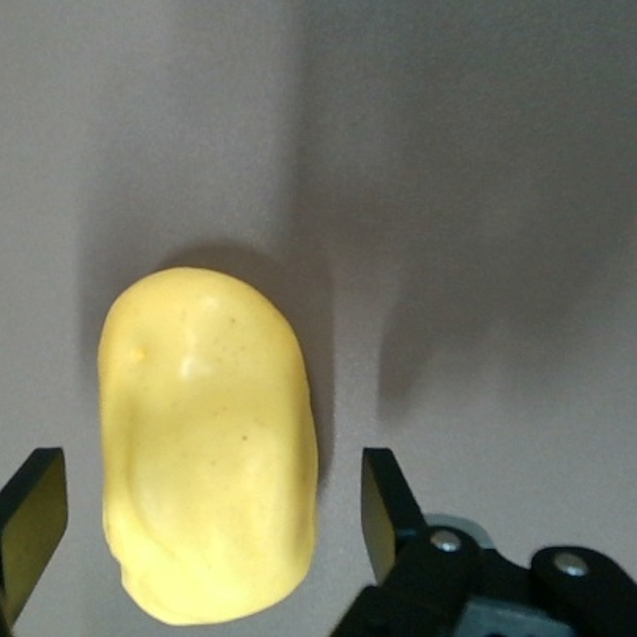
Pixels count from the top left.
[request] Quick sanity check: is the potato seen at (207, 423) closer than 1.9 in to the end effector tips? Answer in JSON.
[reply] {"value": true}
